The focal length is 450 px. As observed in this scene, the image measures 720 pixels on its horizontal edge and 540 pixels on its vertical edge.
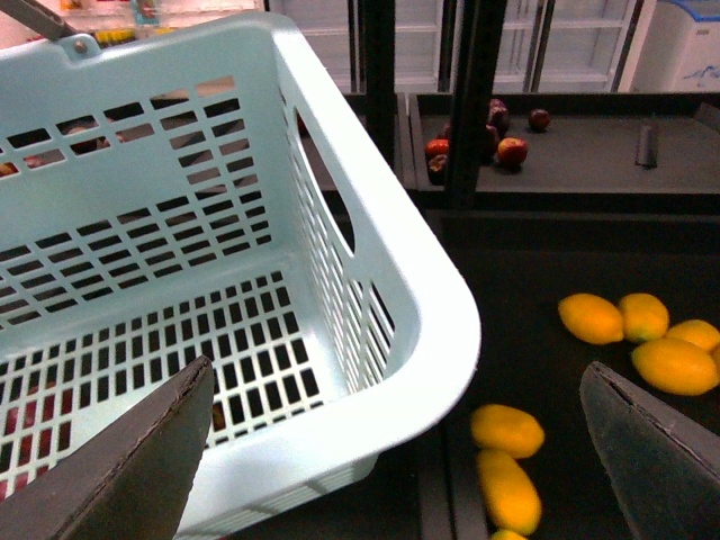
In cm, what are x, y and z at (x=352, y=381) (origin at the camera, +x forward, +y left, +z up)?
(30.0, 0.5, -7.1)

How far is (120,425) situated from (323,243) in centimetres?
18.8

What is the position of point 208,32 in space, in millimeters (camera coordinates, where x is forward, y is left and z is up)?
(263, 90, 144)

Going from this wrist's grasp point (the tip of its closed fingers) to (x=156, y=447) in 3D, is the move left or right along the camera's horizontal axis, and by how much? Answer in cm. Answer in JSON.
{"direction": "left", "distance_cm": 4.2}

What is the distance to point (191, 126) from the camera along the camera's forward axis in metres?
0.290

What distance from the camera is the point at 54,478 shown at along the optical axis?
0.211 ft

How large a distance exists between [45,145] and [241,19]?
0.466 feet

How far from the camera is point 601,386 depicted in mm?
93

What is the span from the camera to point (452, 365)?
127mm

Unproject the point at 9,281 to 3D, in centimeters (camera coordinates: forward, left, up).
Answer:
(32.0, 25.3, -0.4)

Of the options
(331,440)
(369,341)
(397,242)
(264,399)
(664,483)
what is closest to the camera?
(664,483)

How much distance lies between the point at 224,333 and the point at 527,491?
12.03 inches

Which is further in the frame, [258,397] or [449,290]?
[258,397]

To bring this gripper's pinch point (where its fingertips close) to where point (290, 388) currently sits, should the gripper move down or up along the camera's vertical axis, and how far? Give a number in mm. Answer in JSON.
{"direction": "down", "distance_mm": 60}

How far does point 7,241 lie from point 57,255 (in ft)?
0.111

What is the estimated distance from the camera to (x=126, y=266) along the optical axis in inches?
14.25

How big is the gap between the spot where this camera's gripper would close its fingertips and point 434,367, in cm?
3.0

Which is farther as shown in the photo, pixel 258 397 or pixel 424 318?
pixel 258 397

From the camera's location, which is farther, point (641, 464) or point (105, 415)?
point (105, 415)

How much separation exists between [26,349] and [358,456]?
0.370m

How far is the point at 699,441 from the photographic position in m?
0.073

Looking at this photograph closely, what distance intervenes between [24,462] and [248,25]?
327 millimetres

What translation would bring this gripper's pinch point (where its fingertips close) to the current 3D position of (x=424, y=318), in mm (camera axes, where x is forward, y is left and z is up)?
(37, -12, 9)

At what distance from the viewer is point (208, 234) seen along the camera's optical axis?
358 millimetres

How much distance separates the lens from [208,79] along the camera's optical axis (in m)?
0.277

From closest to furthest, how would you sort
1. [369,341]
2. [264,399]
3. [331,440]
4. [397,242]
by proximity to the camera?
[331,440] → [397,242] → [369,341] → [264,399]

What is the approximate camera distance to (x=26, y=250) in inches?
12.87
